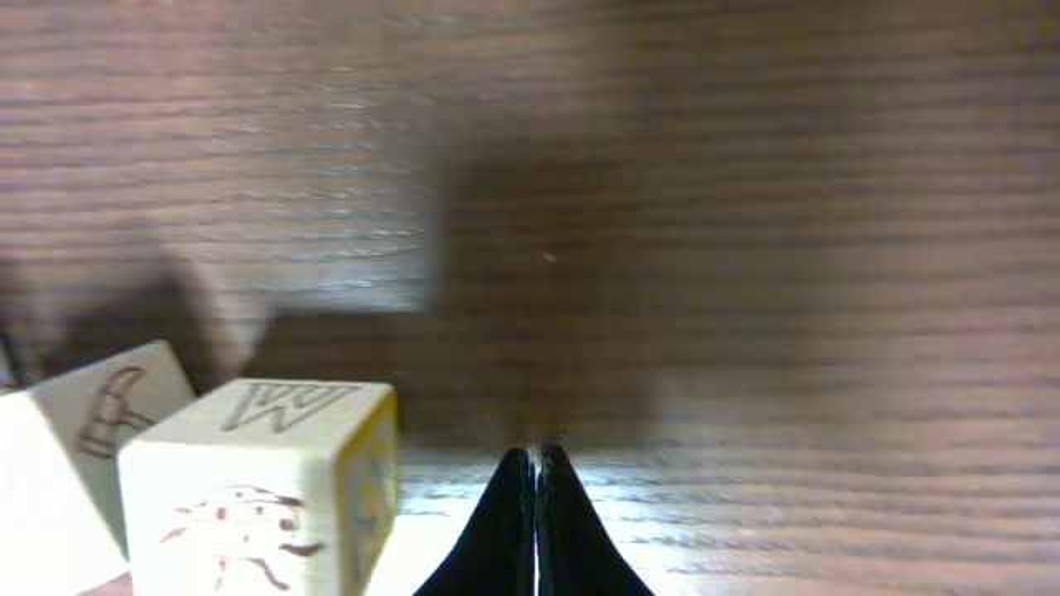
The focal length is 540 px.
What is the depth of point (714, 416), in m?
0.101
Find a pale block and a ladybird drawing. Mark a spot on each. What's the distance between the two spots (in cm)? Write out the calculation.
Pale block: at (259, 477), depth: about 7.6 cm
Ladybird drawing: at (240, 527), depth: about 7.7 cm
Difference across the image: about 0.8 cm
Depth difference = 7.7 - 7.6 = 0.1 cm
Total distance = sqrt(difference across the image^2 + depth difference^2) = sqrt(0.8^2 + 0.1^2) = 0.8 cm
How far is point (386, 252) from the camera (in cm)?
9.8
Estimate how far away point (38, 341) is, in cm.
10.3
